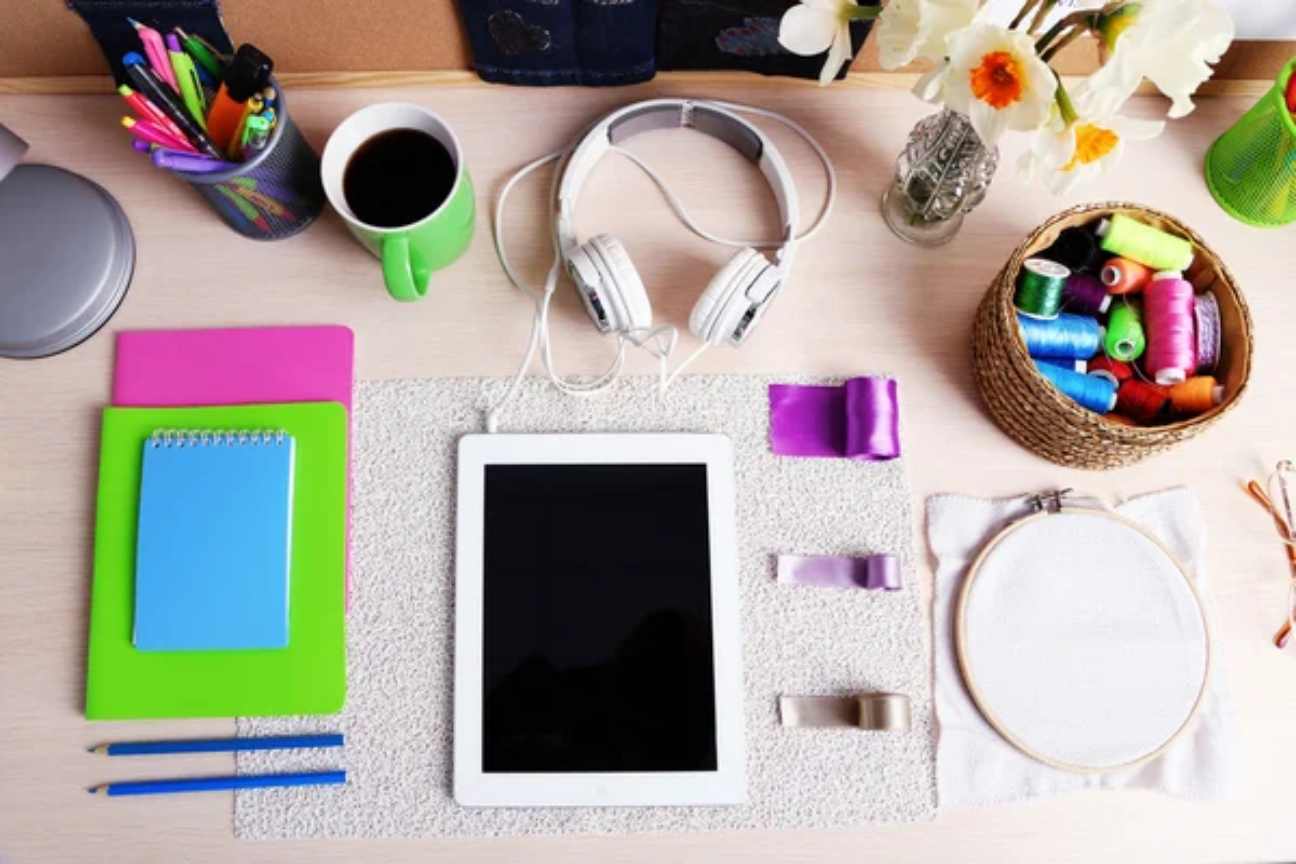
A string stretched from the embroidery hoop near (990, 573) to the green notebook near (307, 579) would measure 0.45m.
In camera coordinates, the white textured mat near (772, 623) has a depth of 0.81m.
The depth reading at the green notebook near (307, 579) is 0.79m.
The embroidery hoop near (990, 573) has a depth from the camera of 0.82m.
